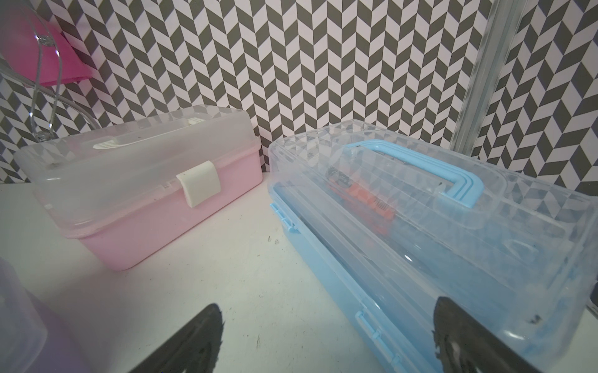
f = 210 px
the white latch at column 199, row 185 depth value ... 315mm
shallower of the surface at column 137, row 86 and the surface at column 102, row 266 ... the surface at column 102, row 266
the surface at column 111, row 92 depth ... 405mm
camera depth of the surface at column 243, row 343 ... 192mm
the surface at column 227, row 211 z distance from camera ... 350mm
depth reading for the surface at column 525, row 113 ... 343mm
